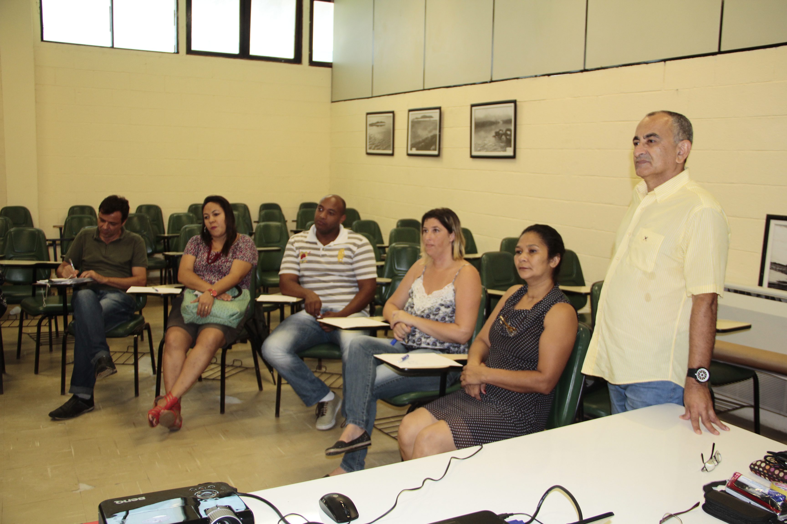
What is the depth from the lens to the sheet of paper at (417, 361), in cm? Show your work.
Edge pixels: (374, 355), (462, 365)
Physical size across the line of sight ≈ 34.4 cm
Apparent size = sqrt((462 - 374)^2 + (365 - 355)^2) = 89 px
Focal length ≈ 620 px
Distance = focal length * physical size / apparent size = 620 * 34.4 / 89 = 239.6 cm
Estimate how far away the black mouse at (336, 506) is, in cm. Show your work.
Edge pixels: (320, 508), (356, 508)
Physical size across the line of sight ≈ 7.3 cm
Apparent size = 356 - 320 = 36 px
Distance = focal length * physical size / apparent size = 620 * 7.3 / 36 = 125.7 cm
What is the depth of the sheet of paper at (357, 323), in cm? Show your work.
Edge pixels: (321, 322), (387, 322)
Physical size across the line of sight ≈ 32.2 cm
Apparent size = 387 - 321 = 66 px
Distance = focal length * physical size / apparent size = 620 * 32.2 / 66 = 302.5 cm
